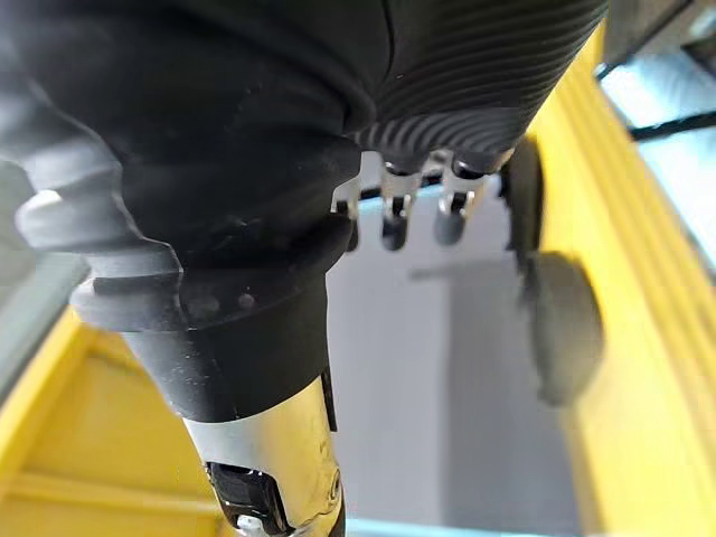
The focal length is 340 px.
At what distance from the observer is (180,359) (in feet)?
0.225

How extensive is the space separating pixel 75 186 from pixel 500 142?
0.312 ft

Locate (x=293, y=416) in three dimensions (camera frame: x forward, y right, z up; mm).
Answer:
(89, -15, -35)

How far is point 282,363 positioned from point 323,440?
0.038 meters

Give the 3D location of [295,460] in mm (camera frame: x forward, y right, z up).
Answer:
(95, -15, -50)

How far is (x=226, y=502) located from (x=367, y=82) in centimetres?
11.7

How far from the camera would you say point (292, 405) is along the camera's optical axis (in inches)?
3.40

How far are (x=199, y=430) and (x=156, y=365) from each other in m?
0.024

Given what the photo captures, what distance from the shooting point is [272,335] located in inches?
2.79

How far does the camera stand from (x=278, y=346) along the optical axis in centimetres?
7.3

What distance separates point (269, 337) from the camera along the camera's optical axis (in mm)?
71

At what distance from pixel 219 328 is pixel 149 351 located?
0.69 inches

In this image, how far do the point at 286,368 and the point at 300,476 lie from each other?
0.041m

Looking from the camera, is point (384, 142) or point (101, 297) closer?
point (101, 297)

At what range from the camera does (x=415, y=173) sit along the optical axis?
138 mm

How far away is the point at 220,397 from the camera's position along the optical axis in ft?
0.252

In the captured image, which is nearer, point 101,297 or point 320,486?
point 101,297

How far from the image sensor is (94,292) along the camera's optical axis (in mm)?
59

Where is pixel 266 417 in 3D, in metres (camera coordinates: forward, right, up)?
(0.085, -0.021, -0.034)

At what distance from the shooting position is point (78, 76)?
38mm

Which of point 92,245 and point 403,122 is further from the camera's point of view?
point 403,122
